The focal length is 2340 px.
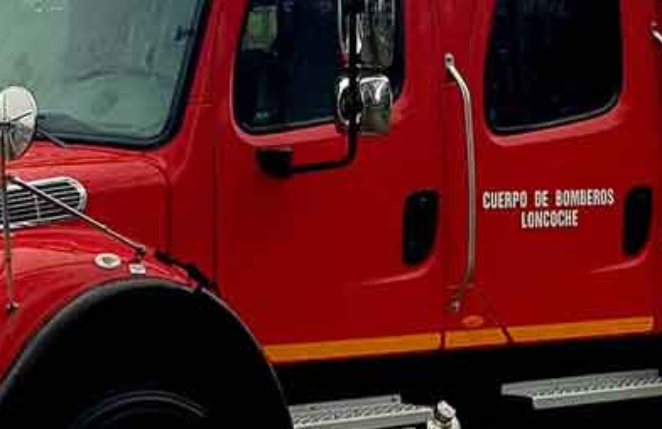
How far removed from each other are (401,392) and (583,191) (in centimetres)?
110

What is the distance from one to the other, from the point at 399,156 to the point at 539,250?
2.62 feet

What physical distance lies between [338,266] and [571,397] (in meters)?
1.25

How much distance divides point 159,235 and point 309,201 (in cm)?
61

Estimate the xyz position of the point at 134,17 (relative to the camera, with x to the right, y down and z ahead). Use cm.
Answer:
(-66, -66, 781)

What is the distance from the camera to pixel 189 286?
7278 mm

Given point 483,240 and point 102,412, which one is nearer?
point 102,412

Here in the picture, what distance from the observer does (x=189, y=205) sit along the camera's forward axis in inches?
302

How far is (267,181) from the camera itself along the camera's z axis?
25.8 ft

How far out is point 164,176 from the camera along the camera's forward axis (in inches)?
300

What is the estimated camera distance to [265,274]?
7899 mm

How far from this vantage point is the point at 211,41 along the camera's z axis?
7711 millimetres

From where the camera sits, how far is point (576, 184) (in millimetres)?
8832

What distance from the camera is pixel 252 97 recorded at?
7809 mm

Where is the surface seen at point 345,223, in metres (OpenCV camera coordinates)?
(0.05, 0.03, 8.08)

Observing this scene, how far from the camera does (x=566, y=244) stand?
8.81m

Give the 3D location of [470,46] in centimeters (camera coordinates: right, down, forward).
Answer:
(51, -61, 852)

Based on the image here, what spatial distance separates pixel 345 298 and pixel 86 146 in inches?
42.6

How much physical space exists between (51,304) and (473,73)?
2219mm

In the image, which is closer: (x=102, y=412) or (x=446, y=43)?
(x=102, y=412)
